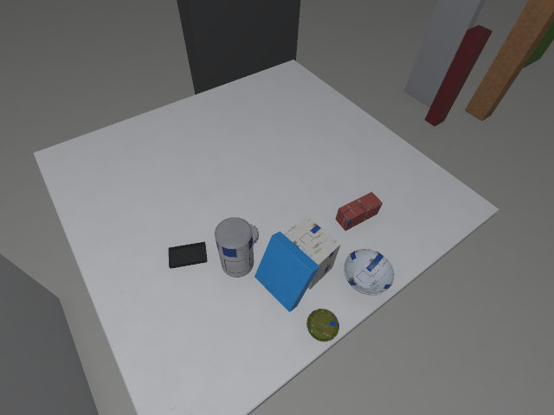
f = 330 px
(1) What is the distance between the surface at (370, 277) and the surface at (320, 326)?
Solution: 14.7 centimeters
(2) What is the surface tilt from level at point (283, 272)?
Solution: 66°
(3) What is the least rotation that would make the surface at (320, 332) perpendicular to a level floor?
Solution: 89°
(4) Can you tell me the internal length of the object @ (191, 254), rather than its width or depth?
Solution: 7.2 centimeters
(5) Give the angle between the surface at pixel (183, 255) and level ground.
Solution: 0°
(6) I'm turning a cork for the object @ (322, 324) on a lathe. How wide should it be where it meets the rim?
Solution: 5.6 centimeters
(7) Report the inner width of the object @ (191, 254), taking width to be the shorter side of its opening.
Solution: 4.0 centimeters
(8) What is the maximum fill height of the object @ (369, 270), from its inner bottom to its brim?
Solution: 3.0 centimeters
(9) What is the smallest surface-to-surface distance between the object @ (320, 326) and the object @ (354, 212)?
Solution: 19.1 centimeters
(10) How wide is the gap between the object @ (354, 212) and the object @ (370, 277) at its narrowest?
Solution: 6.5 centimeters
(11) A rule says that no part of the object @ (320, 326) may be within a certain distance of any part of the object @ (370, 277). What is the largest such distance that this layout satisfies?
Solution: 6.1 centimeters
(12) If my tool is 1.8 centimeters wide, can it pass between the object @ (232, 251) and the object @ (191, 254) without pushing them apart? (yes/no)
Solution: yes
